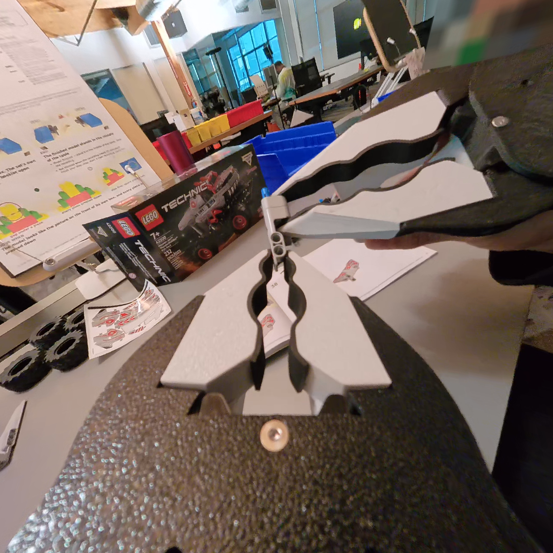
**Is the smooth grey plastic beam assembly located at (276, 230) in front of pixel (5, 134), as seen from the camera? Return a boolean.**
True

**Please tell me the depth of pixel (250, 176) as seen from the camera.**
Its depth is about 46.3 cm.

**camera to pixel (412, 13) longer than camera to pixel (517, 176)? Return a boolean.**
True

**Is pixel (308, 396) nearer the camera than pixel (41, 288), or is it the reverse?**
Pixel (308, 396) is in front.

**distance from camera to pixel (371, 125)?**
Estimated at 12.7 cm.

